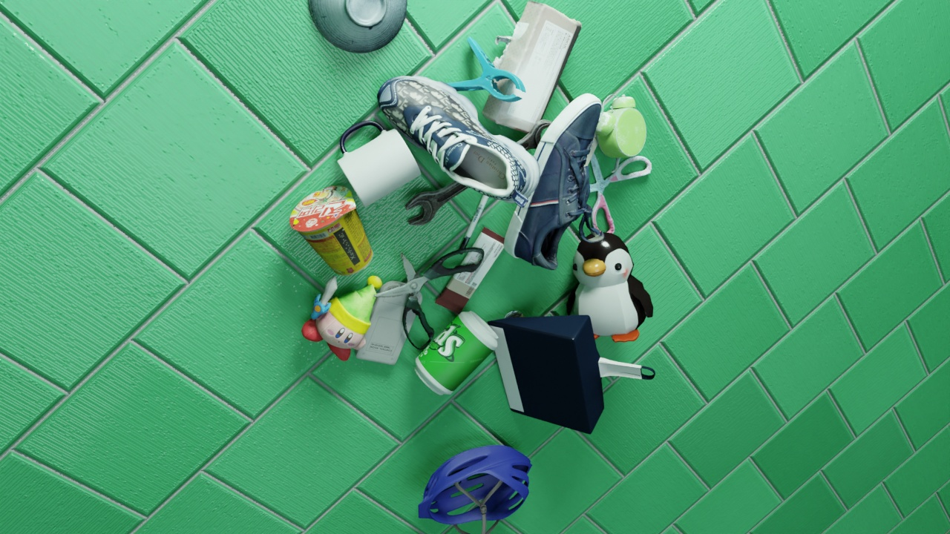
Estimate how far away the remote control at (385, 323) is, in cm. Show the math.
Edges: (402, 282), (372, 362)
Physical span parallel to the image plane ~ 14.5 cm
Span in pixels = sqrt((402 - 372)**2 + (362 - 282)**2) = 85 px
Focal length ~ 680 px
Depth = focal length * physical span / span in pixels = 680 * 14.5 / 85 = 116.0 cm
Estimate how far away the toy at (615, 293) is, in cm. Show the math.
Edges: (613, 233), (613, 341)
Physical span parallel to the image plane ~ 19.3 cm
Span in pixels = 341 - 233 = 108 px
Depth = focal length * physical span / span in pixels = 680 * 19.3 / 108 = 121.5 cm
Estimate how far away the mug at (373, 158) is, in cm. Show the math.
Edges: (354, 123), (394, 191)
Physical span parallel to the image plane ~ 11.6 cm
Span in pixels = sqrt((394 - 354)**2 + (191 - 123)**2) = 79 px
Depth = focal length * physical span / span in pixels = 680 * 11.6 / 79 = 99.8 cm
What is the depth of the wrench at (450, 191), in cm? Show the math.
Edges: (408, 219), (549, 121)
Physical span parallel to the image plane ~ 27.1 cm
Span in pixels = sqrt((549 - 408)**2 + (219 - 121)**2) = 172 px
Depth = focal length * physical span / span in pixels = 680 * 27.1 / 172 = 107.1 cm
